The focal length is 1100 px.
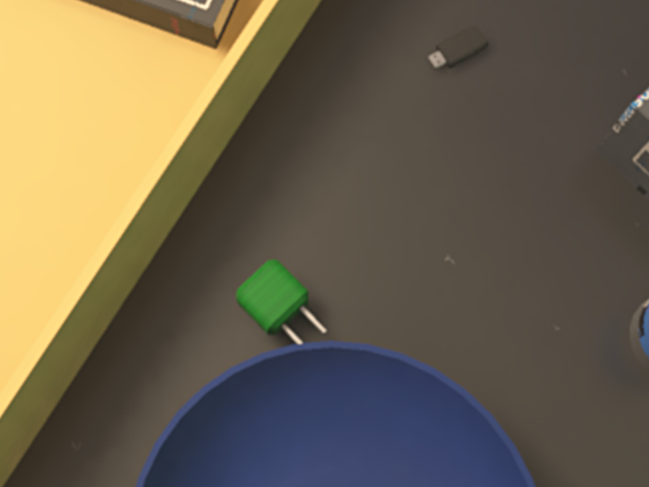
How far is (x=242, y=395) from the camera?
52.4 centimetres

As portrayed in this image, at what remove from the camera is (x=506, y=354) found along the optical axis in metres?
0.559

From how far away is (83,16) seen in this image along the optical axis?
0.595 meters

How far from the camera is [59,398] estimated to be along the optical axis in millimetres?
548

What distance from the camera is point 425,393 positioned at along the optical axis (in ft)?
1.719

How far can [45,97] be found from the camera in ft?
1.914

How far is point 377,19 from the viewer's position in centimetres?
60.1

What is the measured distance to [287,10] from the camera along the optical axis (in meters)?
0.548

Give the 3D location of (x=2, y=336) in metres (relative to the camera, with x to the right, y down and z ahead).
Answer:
(-0.164, 0.048, 0.552)

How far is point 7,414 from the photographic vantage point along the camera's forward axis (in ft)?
1.573
